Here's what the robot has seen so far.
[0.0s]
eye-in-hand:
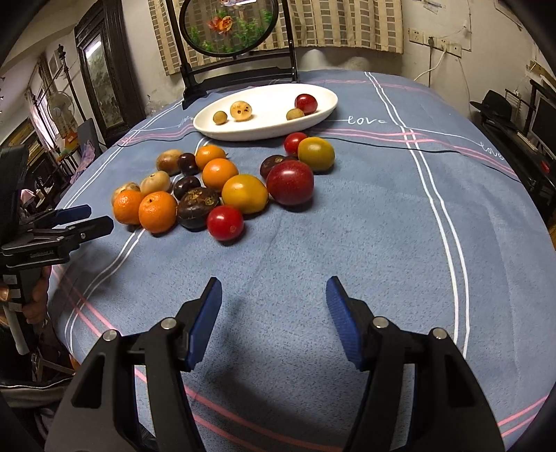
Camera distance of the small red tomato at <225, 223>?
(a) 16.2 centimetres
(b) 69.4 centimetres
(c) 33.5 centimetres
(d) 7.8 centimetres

a

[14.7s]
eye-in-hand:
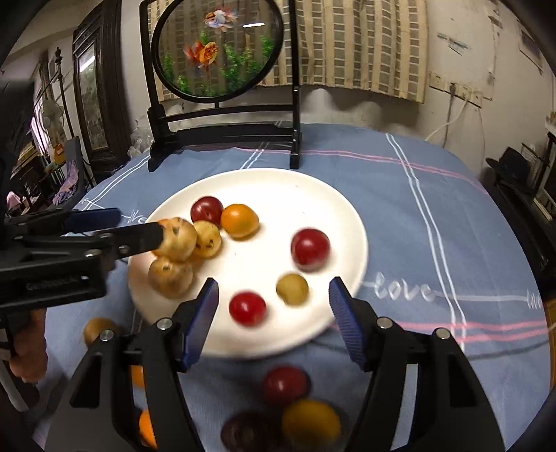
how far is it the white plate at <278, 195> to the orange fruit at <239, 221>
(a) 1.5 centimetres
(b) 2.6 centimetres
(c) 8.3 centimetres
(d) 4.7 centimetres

c

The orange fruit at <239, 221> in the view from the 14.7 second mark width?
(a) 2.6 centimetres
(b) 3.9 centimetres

b

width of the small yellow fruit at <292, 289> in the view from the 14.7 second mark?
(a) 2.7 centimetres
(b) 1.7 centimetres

a

